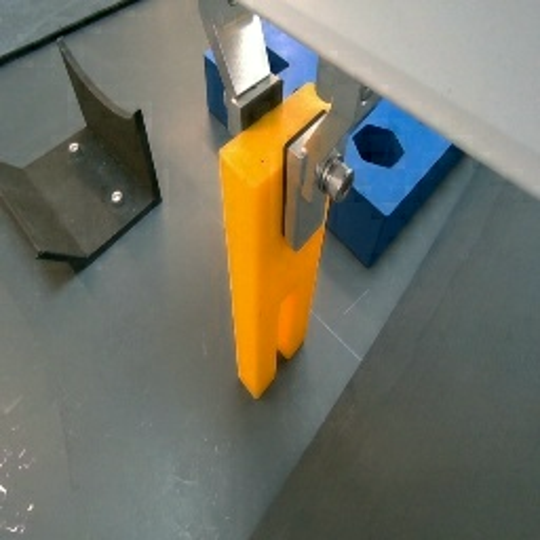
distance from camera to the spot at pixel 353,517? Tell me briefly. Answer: The distance from the camera to the spot at pixel 353,517 is 6.3 inches.
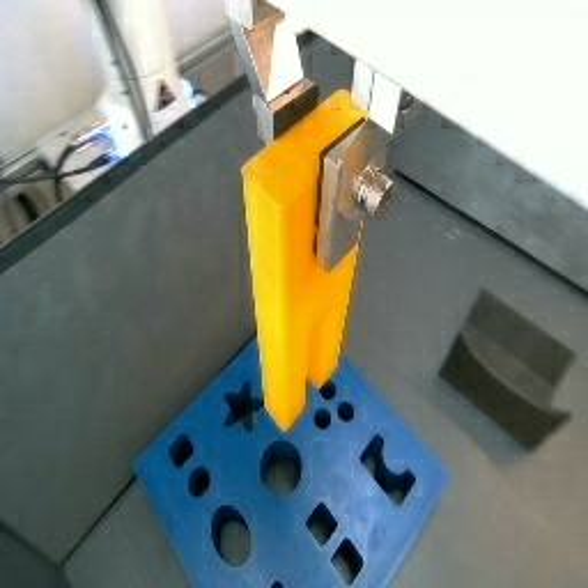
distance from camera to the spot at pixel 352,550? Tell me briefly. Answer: The distance from the camera to the spot at pixel 352,550 is 13.3 inches.
